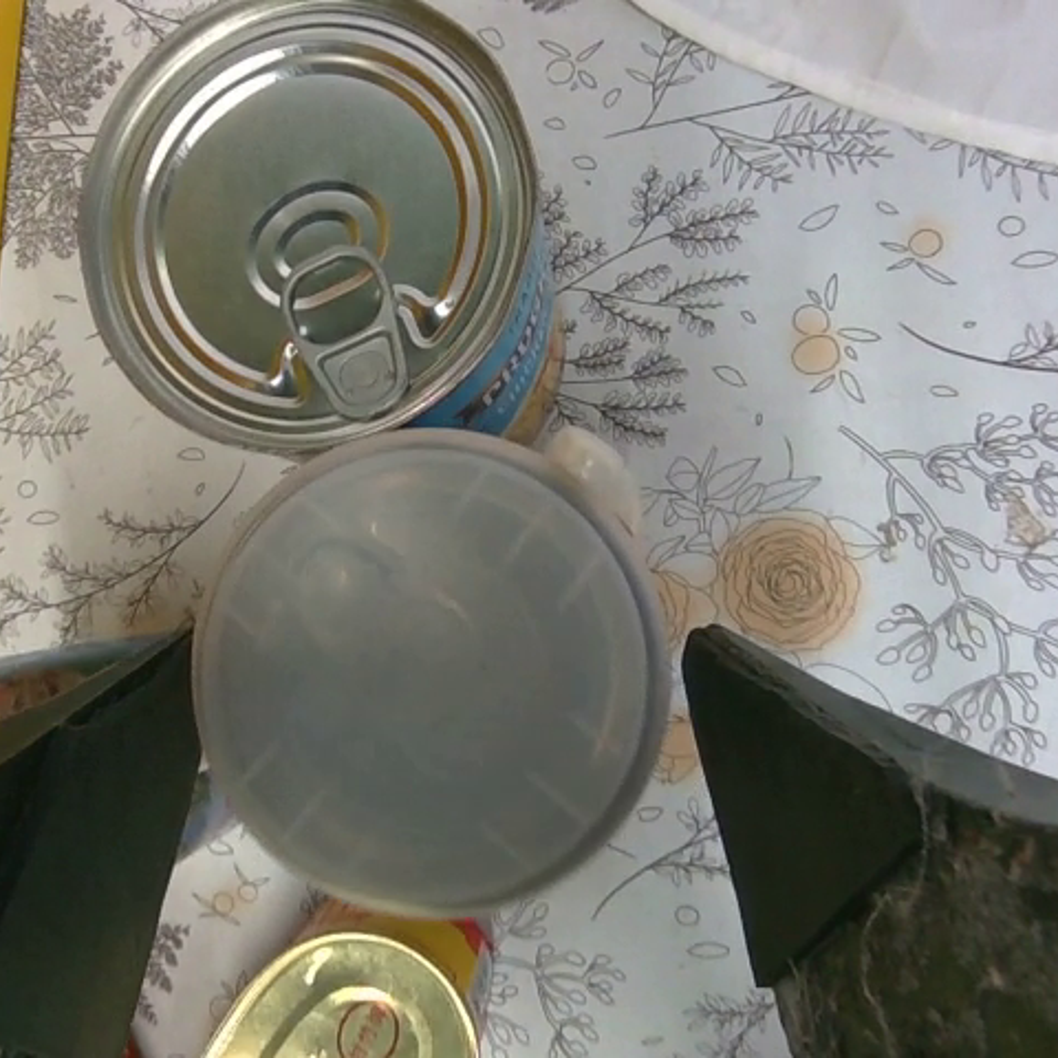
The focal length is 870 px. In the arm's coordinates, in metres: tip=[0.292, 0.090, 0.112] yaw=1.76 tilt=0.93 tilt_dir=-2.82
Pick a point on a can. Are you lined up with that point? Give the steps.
Can: pixel (318, 258)
Spot straight below the gripper: (451, 646)
Gap right in the image ~ -0.024 m
Gap up in the image ~ 0.069 m
Image right, in the arm's axes = (cos(yaw), sin(yaw)) = (cos(1.76), sin(1.76)) = (-0.188, 0.982)
Image up, in the arm's axes = (-sin(yaw), cos(yaw)) = (-0.982, -0.188)
Move = gap right * image right + gap up * image up = -0.024 * (-0.188, 0.982) + 0.069 * (-0.982, -0.188) = (-0.063, -0.037) m
New position = tip + move = (0.292, 0.090) + (-0.063, -0.037) = (0.229, 0.053) m
Distance to move = sqrt((-0.063)**2 + (-0.037)**2) = 0.073 m
Lined up (within 0.02 m)? 0.073 >= 0.02, so no
